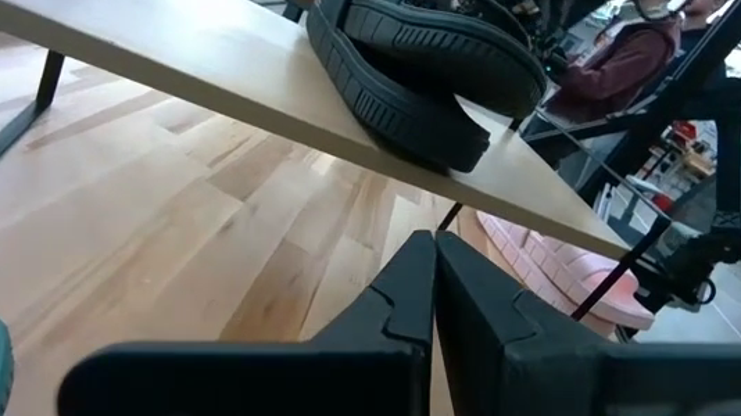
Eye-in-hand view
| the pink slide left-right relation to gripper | right |
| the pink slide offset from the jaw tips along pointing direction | 0.34 metres |
